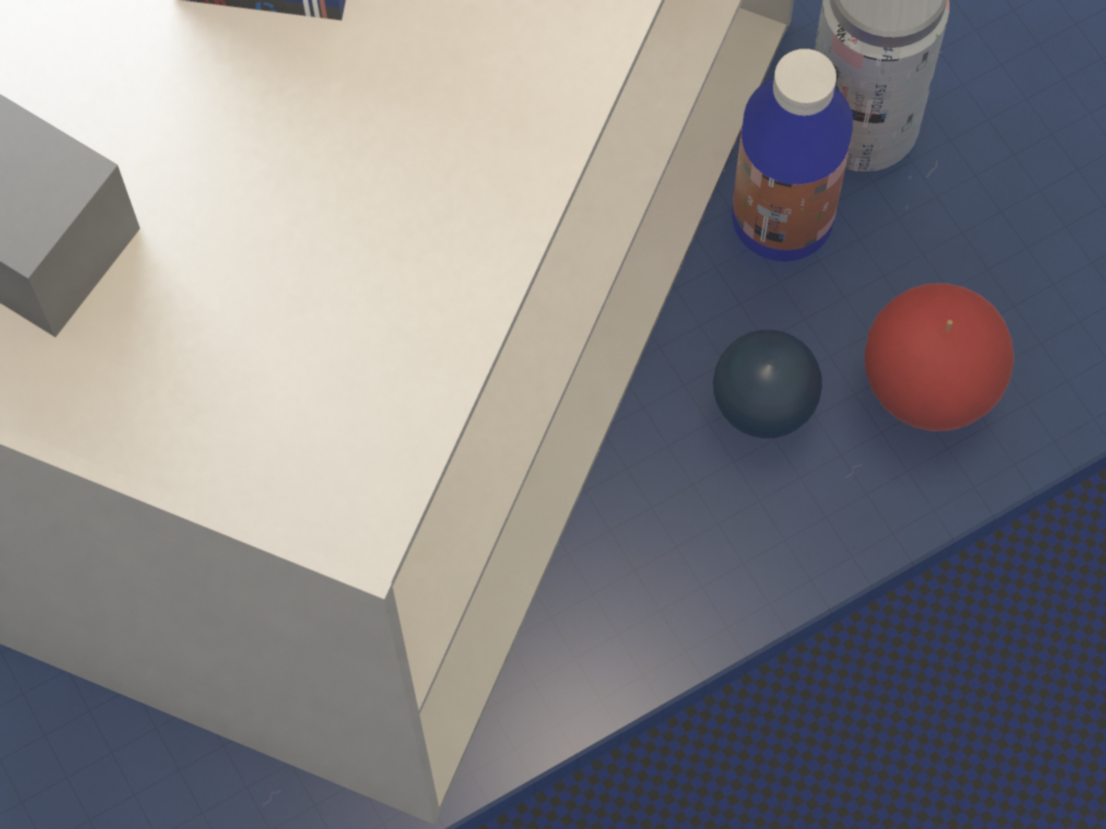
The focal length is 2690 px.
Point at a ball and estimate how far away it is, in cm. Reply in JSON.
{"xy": [767, 383], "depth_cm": 137.0}
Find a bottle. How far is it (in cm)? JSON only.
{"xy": [792, 158], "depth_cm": 134.9}
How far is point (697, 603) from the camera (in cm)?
138.4
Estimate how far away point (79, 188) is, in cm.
99.8
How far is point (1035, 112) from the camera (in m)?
1.487
